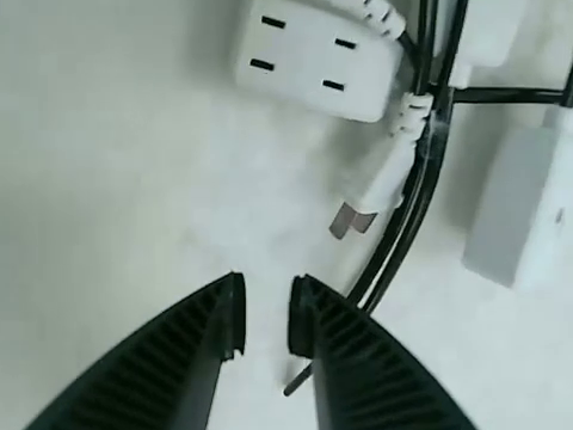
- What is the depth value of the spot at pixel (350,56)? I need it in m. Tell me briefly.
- The depth is 0.154 metres.
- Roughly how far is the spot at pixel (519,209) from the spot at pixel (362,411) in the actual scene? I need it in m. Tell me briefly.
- roughly 0.103 metres
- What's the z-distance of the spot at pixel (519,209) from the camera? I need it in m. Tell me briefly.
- The spot at pixel (519,209) sits about 0.165 metres away.
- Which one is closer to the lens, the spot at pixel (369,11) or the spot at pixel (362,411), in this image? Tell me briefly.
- The spot at pixel (362,411) is the nearer one.
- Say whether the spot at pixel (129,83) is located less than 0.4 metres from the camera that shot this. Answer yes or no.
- yes
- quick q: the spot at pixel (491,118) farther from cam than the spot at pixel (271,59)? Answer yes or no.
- yes
